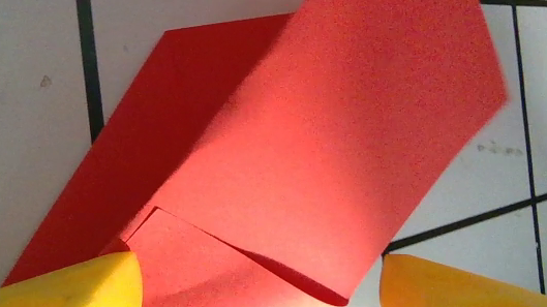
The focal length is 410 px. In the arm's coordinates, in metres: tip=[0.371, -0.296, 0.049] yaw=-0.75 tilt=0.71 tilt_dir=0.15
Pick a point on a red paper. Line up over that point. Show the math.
Red paper: at (253, 191)
Spot straight below the gripper: (215, 250)
Offset right in the picture ≈ 0.011 m
Offset up in the picture ≈ 0.016 m
Picture right, in the arm's axes = (cos(yaw), sin(yaw)) = (cos(-0.75), sin(-0.75)) = (0.732, -0.682)
Picture up, in the arm's axes = (-sin(yaw), cos(yaw)) = (0.682, 0.732)
Move = offset right * picture right + offset up * picture up = 0.011 * (0.732, -0.682) + 0.016 * (0.682, 0.732) = (0.019, 0.004) m
Goal = tip + move = (0.371, -0.296) + (0.019, 0.004) = (0.390, -0.292) m
Length of the move = sqrt(0.019^2 + 0.004^2) = 0.019 m
Lined up before the move (within 0.02 m)? 0.019 < 0.02, so yes
